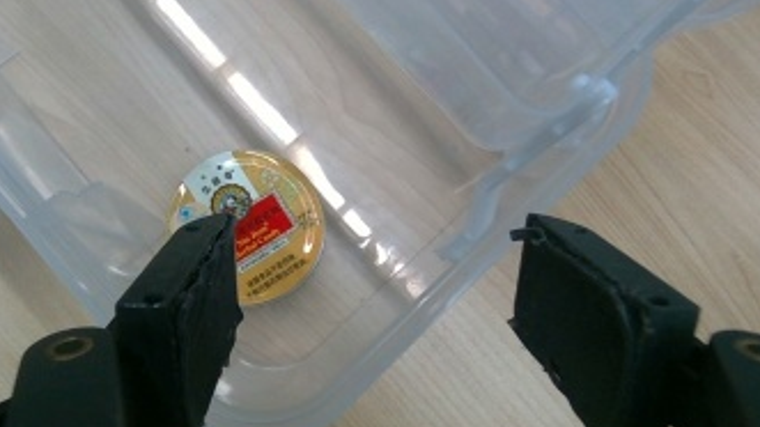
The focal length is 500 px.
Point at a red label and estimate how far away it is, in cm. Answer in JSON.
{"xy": [265, 223], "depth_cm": 22.2}
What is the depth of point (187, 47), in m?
0.261
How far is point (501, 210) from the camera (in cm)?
25.6
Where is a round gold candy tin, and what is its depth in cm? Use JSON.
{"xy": [244, 184], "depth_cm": 22.5}
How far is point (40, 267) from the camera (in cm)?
23.8
